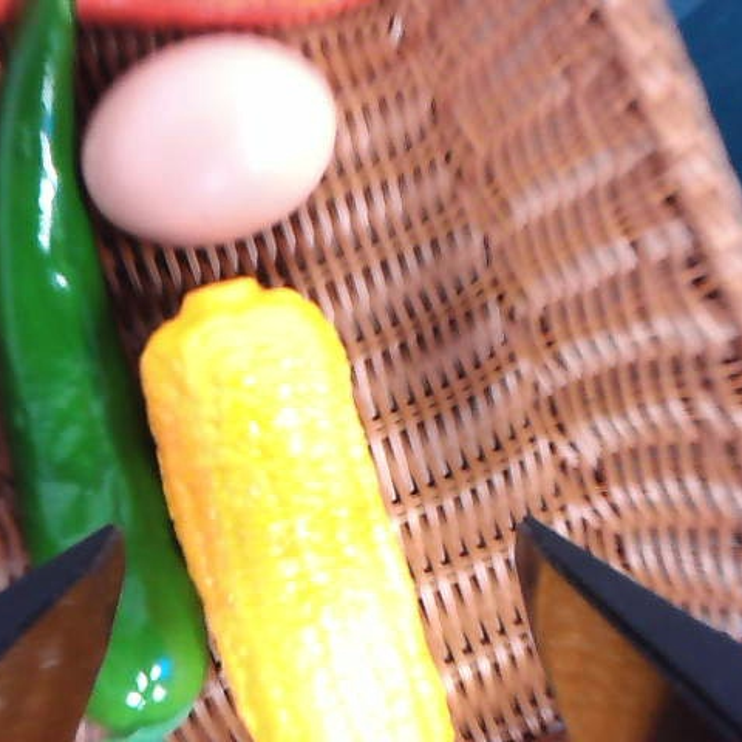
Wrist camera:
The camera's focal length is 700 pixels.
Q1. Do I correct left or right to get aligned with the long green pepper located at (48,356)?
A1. left

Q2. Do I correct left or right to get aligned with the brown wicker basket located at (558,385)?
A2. right

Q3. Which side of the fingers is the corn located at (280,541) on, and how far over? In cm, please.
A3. 0.9 to the left

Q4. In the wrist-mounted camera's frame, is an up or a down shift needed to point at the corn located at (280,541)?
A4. down

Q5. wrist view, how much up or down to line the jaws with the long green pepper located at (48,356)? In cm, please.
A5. 1.9 up

